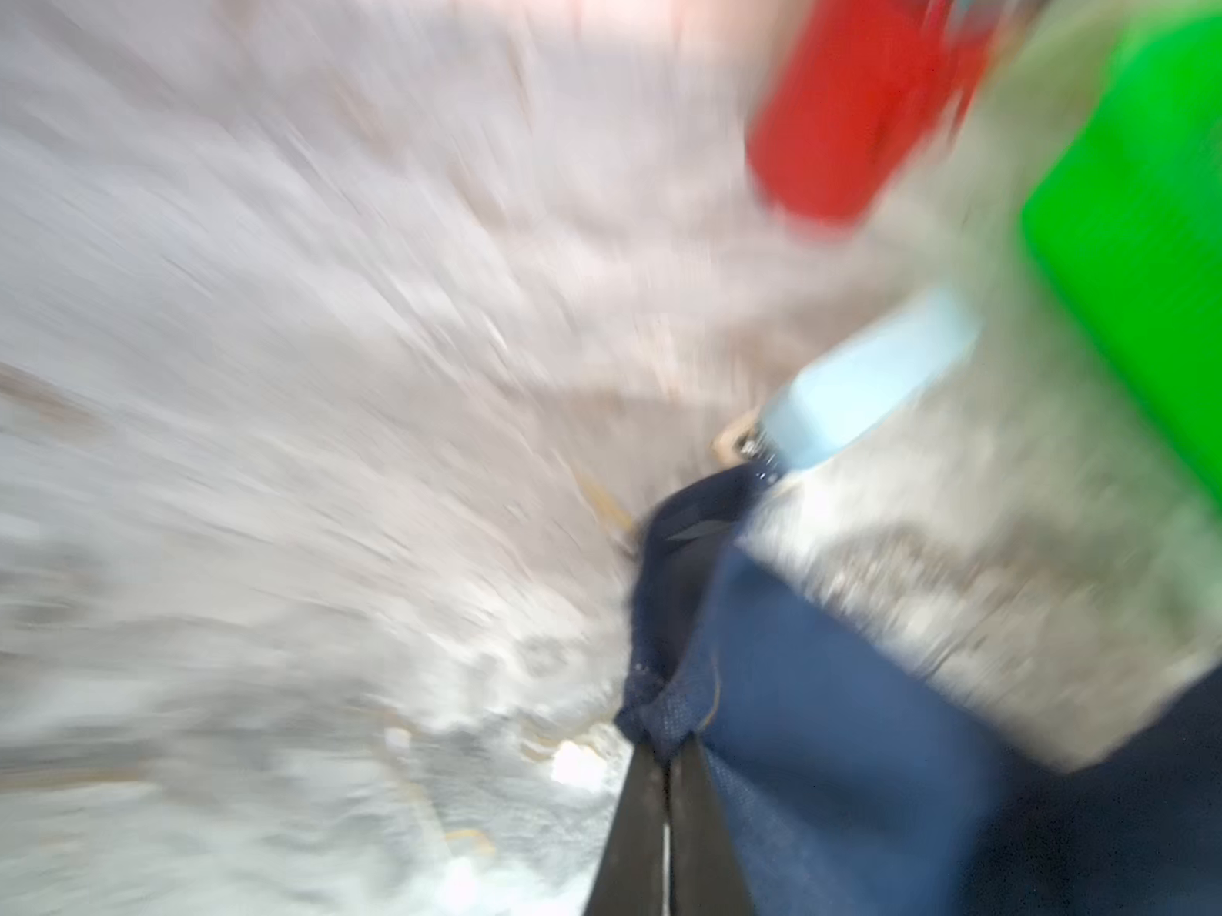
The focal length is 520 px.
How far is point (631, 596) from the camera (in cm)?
22.6
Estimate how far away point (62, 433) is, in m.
0.190
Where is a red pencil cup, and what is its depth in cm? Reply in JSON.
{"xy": [882, 74], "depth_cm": 22.5}
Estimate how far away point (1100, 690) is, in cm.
27.9
